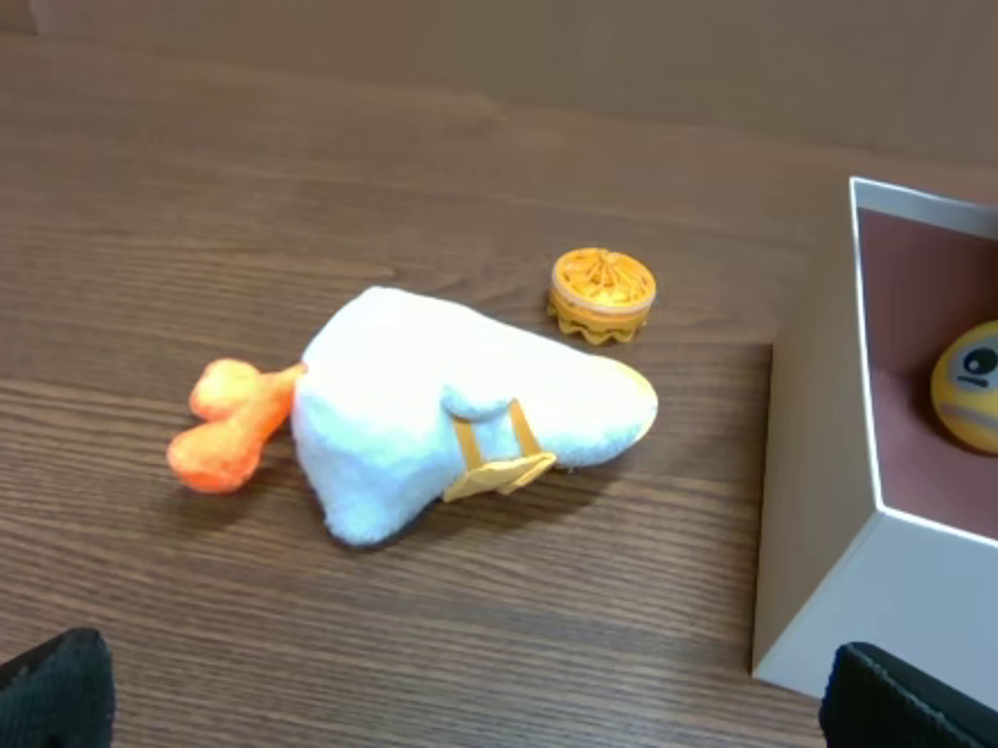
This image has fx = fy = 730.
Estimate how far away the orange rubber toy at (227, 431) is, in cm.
25.6
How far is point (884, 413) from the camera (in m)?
0.336
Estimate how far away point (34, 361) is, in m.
0.320
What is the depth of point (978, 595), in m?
0.183
